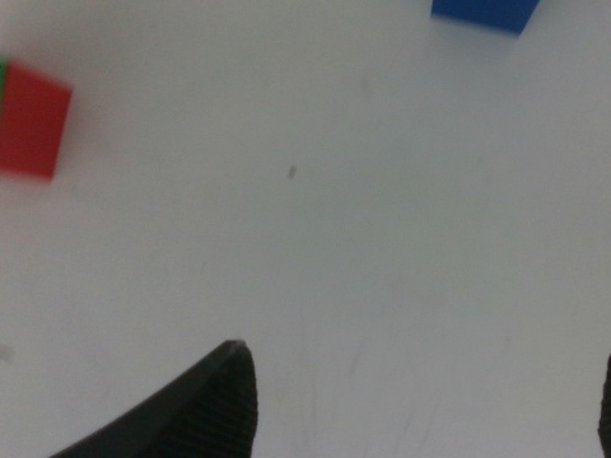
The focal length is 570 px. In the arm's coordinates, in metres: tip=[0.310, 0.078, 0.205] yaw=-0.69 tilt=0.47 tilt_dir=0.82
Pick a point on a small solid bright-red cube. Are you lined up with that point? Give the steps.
Small solid bright-red cube: pixel (36, 96)
Going straight down, the gripper lands at: (401, 332)
Gap right in the picture ≈ -0.185 m
Gap up in the picture ≈ 0.120 m
Picture right, in the arm's axes = (cos(yaw), sin(yaw)) = (cos(-0.69), sin(-0.69)) = (0.771, -0.637)
Picture up, in the arm's axes = (-sin(yaw), cos(yaw)) = (0.637, 0.771)
Move = gap right × picture right + gap up × picture up = -0.185 × (0.771, -0.637) + 0.120 × (0.637, 0.771) = (-0.066, 0.210) m
Goal = tip + move = (0.310, 0.078) + (-0.066, 0.210) = (0.244, 0.288) m
Distance to move = √((-0.066)² + 0.210²) = 0.220 m
Lined up (within 0.02 m)? 0.220 ≥ 0.02, so no
